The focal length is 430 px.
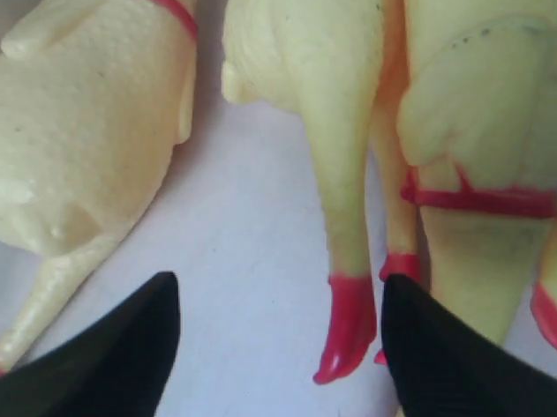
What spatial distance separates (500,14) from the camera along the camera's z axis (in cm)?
12.6

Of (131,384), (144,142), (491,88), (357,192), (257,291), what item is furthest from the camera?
(257,291)

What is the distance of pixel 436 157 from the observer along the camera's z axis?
14.4 centimetres

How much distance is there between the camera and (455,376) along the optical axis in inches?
3.03

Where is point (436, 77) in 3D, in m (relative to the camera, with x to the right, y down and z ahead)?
(0.050, -0.042, 0.138)

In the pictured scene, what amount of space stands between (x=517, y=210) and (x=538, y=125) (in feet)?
0.09

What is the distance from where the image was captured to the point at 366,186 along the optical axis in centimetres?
20.4

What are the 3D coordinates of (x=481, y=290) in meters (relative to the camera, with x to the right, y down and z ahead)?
(0.067, 0.027, 0.147)

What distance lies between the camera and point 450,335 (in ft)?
0.28

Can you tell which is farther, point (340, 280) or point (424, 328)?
point (340, 280)

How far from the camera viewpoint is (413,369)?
9.8 cm

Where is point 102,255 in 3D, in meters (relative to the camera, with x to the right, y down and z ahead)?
(-0.088, 0.023, 0.219)

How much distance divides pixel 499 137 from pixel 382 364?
108mm

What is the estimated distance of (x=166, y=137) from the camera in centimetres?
19.0

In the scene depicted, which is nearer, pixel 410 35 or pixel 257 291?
pixel 410 35

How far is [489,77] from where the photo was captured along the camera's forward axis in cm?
12.8

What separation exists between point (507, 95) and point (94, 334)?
0.12 m

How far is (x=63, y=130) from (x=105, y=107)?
0.059 ft

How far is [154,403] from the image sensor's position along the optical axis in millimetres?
103

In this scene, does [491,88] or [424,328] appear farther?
[491,88]

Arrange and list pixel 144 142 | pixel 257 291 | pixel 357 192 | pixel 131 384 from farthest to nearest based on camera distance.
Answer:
pixel 257 291, pixel 144 142, pixel 357 192, pixel 131 384

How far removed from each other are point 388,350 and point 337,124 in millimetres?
75
